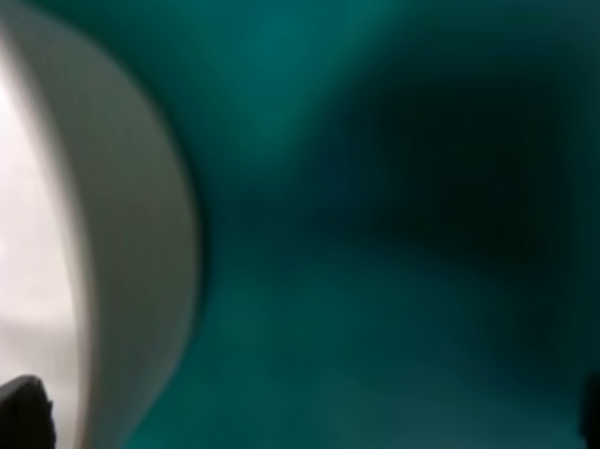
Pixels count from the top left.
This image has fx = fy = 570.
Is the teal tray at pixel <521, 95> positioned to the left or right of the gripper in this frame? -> Right, as far as I can tell.
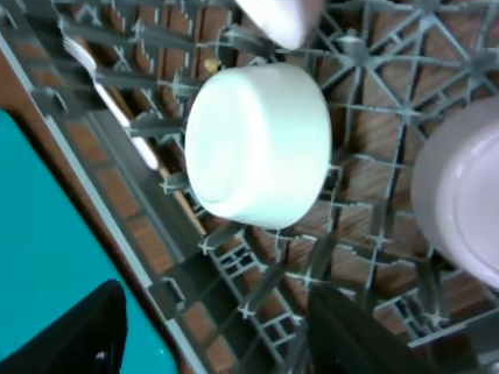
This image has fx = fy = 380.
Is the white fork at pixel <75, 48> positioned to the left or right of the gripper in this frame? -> Left, as far as I can tell.
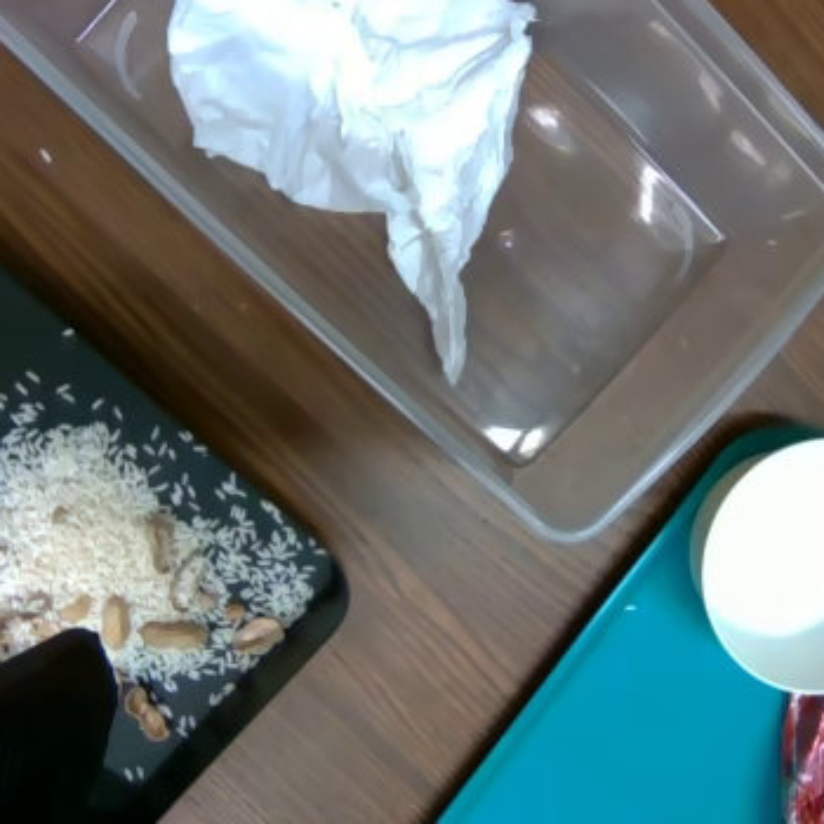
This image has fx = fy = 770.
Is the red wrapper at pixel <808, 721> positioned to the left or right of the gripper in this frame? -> Right, as far as I can tell.
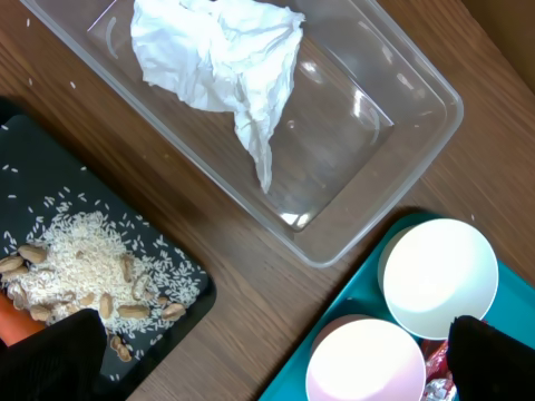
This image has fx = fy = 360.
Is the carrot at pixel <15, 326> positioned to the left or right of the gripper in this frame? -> Left, as far as I can tell.
